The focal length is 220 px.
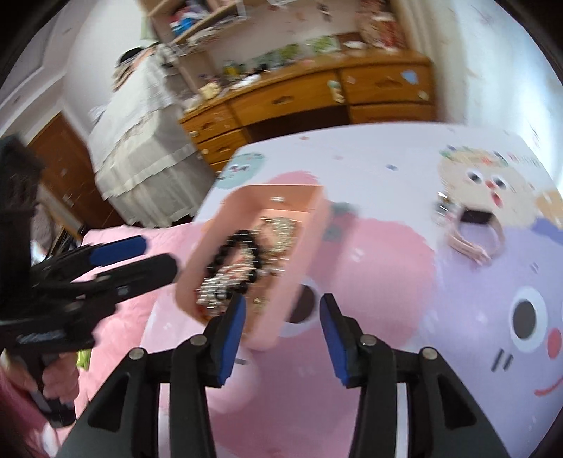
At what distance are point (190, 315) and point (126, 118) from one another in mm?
1549

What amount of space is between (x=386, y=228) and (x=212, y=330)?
0.202 metres

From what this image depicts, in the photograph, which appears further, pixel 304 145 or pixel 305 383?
pixel 304 145

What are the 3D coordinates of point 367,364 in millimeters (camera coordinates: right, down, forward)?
(31, 44, 64)

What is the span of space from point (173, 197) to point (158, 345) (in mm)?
1373

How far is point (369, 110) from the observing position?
651mm

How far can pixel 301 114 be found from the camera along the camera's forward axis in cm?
78.0

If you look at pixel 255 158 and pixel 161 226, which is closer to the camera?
pixel 255 158

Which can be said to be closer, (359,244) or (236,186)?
(359,244)

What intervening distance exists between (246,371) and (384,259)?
0.178 m

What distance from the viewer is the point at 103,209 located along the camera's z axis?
233.9 centimetres

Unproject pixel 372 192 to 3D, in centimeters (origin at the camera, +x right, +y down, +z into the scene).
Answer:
(11.4, -6.4, 25.1)

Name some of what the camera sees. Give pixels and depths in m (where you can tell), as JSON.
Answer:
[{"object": "cartoon table", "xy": [387, 169], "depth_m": 0.264}, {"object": "pink watch", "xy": [468, 232]}]

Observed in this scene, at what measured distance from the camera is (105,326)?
52.5cm

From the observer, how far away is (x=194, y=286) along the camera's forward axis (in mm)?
248

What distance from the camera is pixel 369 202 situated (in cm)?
24.5

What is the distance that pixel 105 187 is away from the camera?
155.9 centimetres

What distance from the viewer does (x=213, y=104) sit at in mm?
805
